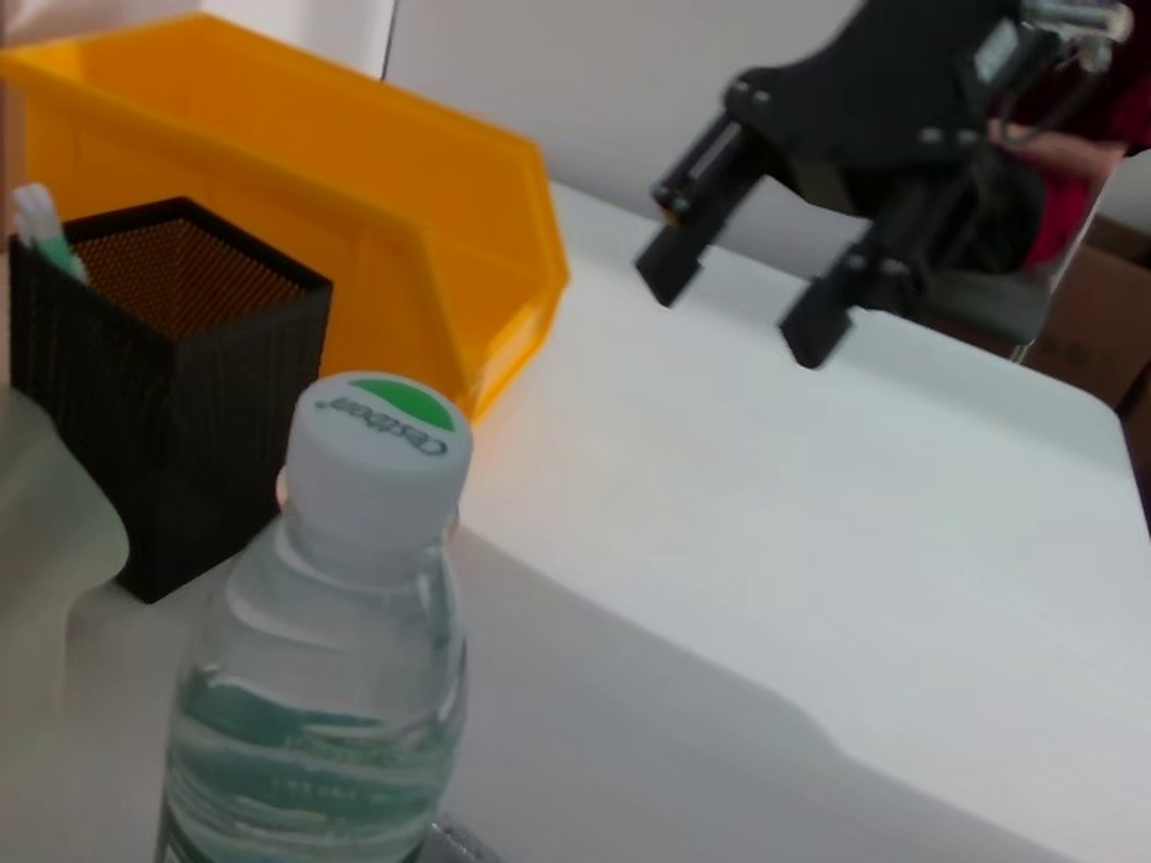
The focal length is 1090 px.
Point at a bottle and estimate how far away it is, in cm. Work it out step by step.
Location: (333, 684)
Edge pixels: (209, 613), (461, 632)
Apparent size = √((461 - 209)² + (632 - 613)²) = 253 px
Real size ≈ 4.8 cm
Depth = focal length × real size / apparent size = 1090 × 4.8 / 253 = 20.7 cm
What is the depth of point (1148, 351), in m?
2.653
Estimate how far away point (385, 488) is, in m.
0.182
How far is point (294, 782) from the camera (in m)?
0.206
